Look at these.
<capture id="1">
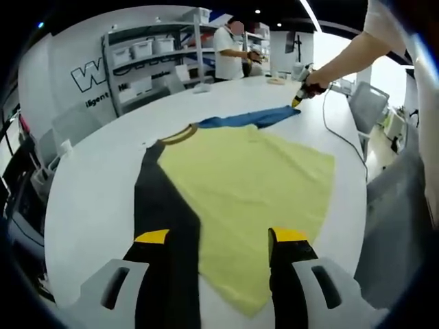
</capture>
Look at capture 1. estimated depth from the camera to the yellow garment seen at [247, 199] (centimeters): 23.3
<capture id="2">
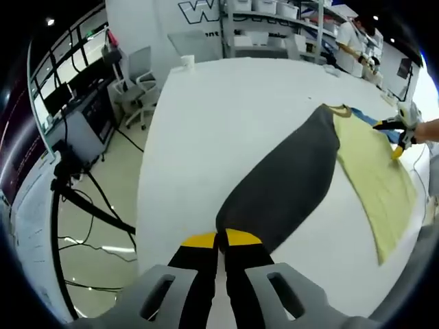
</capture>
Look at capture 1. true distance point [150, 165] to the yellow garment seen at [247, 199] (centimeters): 21.9
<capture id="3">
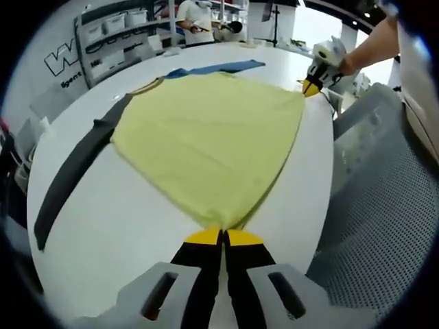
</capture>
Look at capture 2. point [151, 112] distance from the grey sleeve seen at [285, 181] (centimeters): 214.8
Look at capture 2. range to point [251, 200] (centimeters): 17.1
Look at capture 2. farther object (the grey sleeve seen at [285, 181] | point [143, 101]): point [143, 101]
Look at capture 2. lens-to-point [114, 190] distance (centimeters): 110.9
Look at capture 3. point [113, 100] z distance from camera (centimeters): 33.2
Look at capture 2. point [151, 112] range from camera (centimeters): 185.0
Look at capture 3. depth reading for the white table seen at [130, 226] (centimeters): 12.5
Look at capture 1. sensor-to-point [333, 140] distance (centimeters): 35.7
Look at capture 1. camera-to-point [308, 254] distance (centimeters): 6.4
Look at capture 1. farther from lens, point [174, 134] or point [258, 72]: point [258, 72]
